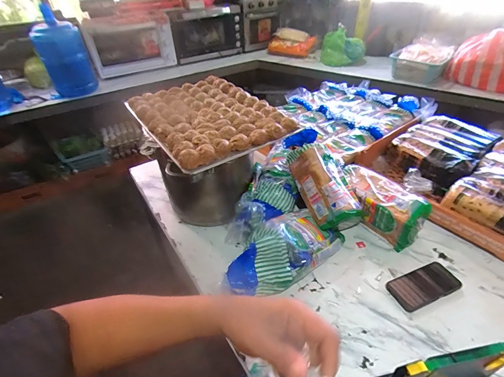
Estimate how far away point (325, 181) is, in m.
0.785
